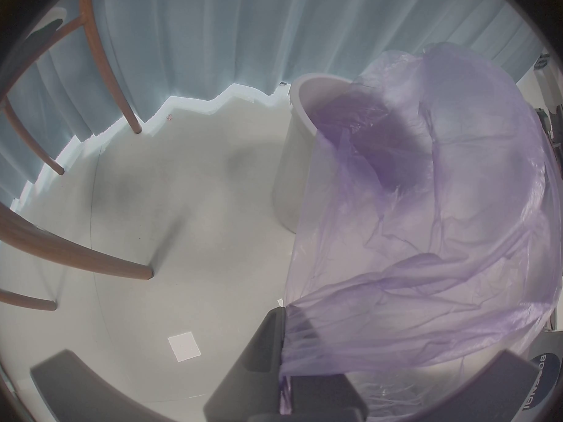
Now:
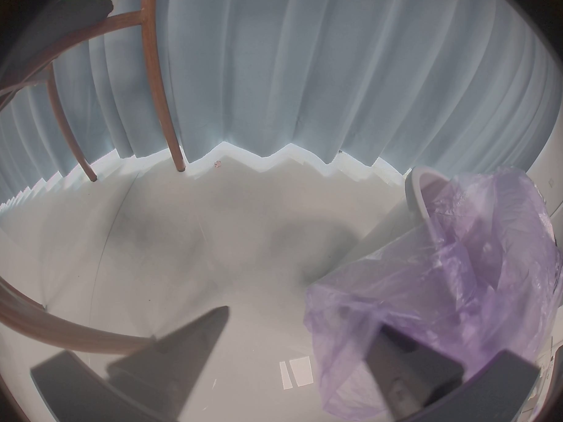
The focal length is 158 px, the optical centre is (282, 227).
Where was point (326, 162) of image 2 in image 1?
[268, 94]
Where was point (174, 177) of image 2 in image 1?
[134, 140]
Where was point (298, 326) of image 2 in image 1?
[260, 225]
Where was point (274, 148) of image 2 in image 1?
[218, 90]
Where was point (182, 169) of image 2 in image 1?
[139, 131]
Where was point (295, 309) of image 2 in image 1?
[255, 212]
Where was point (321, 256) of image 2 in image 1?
[271, 170]
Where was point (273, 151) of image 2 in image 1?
[218, 93]
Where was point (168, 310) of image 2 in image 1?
[156, 239]
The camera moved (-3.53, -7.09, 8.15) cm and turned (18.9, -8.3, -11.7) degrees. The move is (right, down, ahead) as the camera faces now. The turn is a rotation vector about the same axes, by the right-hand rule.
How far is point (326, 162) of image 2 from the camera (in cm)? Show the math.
Match in image 1: (268, 94)
Lens distortion: too large to triangulate
Depth ≈ 46.0 cm
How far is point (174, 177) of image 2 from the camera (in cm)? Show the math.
Match in image 1: (134, 140)
Lens distortion: too large to triangulate
Depth ≈ 36.9 cm
